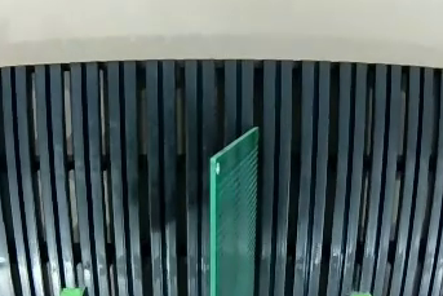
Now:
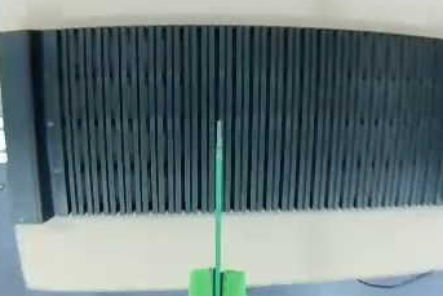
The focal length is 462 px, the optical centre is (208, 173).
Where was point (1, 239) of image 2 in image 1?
hidden
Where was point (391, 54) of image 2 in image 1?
out of view
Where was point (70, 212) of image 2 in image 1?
out of view
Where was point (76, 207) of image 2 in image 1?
out of view
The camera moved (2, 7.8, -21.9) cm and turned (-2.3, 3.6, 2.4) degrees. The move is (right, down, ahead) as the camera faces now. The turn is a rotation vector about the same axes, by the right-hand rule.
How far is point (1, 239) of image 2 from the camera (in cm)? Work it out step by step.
Match in image 1: hidden, so can't triangulate
Depth ≈ 140.1 cm
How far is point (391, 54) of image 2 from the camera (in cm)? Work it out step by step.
Match in image 1: out of view, so can't triangulate
Depth ≈ 41.8 cm
